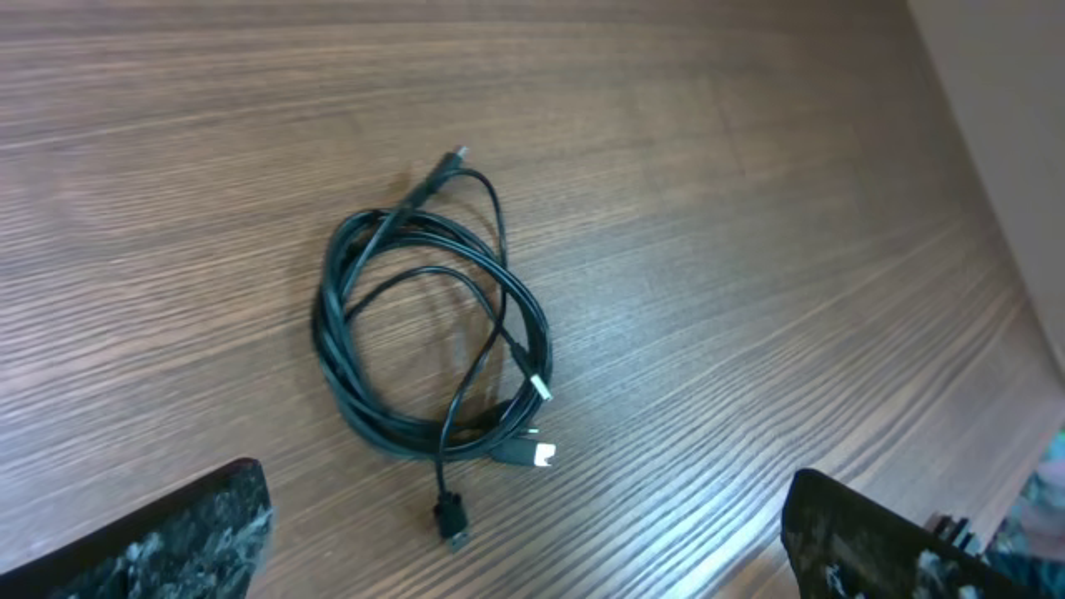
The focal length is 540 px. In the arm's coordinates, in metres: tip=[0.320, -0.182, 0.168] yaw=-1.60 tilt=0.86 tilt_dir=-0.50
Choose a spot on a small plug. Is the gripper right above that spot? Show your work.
Small plug: pixel (450, 513)
Where the gripper would land: (347, 469)
Gap right in the image ≈ 0.048 m
Gap up in the image ≈ -0.020 m
Image right, in the arm's axes = (cos(yaw), sin(yaw)) = (cos(-1.60), sin(-1.60)) = (-0.029, -1.000)
Image up, in the arm's axes = (-sin(yaw), cos(yaw)) = (1.000, -0.029)
Move = gap right × image right + gap up × image up = 0.048 × (-0.029, -1.000) + (-0.020) × (1.000, -0.029) = (-0.021, -0.047) m
Target = tip + move = (0.320, -0.182) + (-0.021, -0.047) = (0.299, -0.229) m
Length of the move = √((-0.021)² + (-0.047)²) = 0.051 m
Lined up (within 0.02 m)? 0.051 ≥ 0.02, so no
